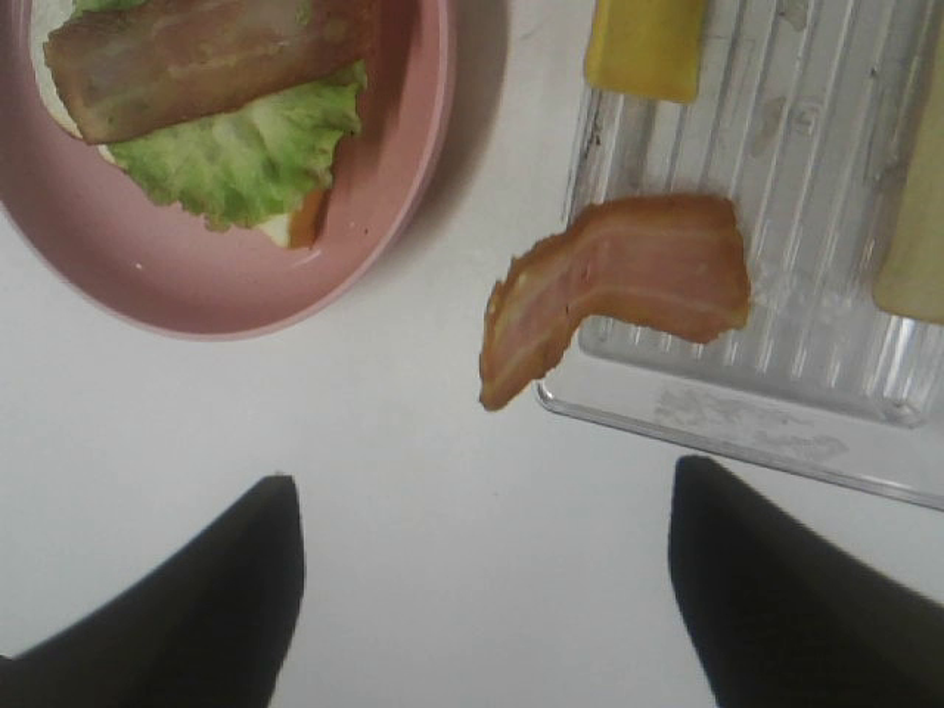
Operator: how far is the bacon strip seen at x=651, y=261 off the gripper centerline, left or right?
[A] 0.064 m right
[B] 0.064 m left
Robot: [A] 0.064 m right
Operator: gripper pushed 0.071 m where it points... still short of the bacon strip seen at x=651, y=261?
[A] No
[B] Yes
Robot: [B] Yes
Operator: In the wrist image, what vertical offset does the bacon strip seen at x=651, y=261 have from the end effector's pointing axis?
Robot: 0.003 m up
